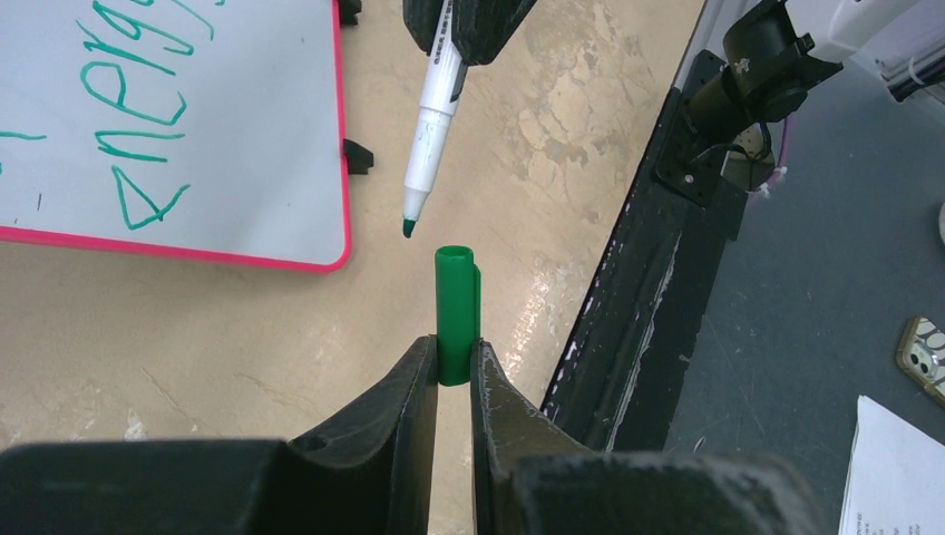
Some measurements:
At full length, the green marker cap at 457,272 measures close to 4.2cm.
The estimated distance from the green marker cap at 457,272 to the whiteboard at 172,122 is 24.7cm.
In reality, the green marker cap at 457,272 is 1.2cm wide.
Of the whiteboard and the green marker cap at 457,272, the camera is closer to the green marker cap.
